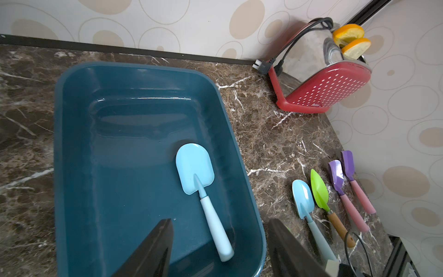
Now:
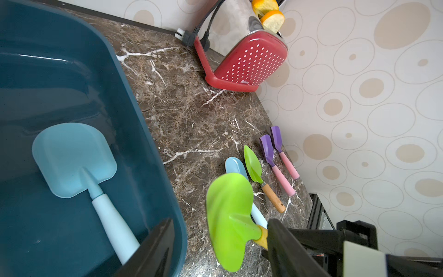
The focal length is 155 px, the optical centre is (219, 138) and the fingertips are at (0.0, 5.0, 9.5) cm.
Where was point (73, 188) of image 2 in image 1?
[191, 188]
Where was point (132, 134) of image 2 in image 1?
[227, 154]
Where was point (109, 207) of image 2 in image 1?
[211, 206]
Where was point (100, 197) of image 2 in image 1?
[205, 197]
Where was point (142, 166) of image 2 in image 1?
[232, 179]
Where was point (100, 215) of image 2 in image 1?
[205, 210]
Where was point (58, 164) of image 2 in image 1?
[186, 170]
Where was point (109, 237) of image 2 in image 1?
[210, 227]
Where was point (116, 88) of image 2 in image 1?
[218, 119]
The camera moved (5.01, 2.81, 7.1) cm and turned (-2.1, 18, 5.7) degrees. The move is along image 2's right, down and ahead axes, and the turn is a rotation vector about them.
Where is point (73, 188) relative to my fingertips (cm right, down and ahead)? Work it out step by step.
Match in image 1: (191, 188)
Lens distortion: small
Without the rotation = (191, 188) rotated by (2.1, -18, -5.7) degrees = (142, 192)
Shift in x = 142 - 73 = 69 px
Pixels from centre = 142 - 219 = -77 px
Depth = (focal length × move right - pixels from centre × move ahead) / shift = (155 × 5.01 - (-77) × 7.1) / 69 = (776.55 - (-546.7)) / 69 = 1323.25 / 69 = 19.2 cm
Right of the camera ≈ -18.2 cm
Down from the camera ≈ 5.8 cm
From the fingertips = (right, down, depth) - fingertips = (-18.2, 5.8, 19.2) - (0.0, 5.0, 9.5) = (-18.2, 0.8, 9.7) cm
Between the fingers? no
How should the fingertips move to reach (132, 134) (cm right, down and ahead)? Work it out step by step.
Match in image 1: (227, 154)
Lens distortion: small
Without the rotation = (227, 154) rotated by (2.1, -18, -5.7) degrees = (179, 150)
Shift in x = 179 - 132 = 47 px
Pixels from centre = 179 - 219 = -40 px
Depth = (focal length × move right - pixels from centre × move ahead) / shift = (155 × 5.01 - (-40) × 7.1) / 47 = (776.55 - (-284)) / 47 = 1060.55 / 47 = 22.6 cm
Right of the camera = (x - centre x) × depth / focal length = (132 - 219) × 22.6 / 155 = -12.7 cm
Down from the camera = (y - centre y) × depth / focal length = (134 - 138) × 22.6 / 155 = -0.6 cm
From the fingertips = (right, down, depth) - fingertips = (-12.7, -0.6, 22.6) - (0.0, 5.0, 9.5) = (-12.7, -5.6, 13.1) cm
Between the fingers? no
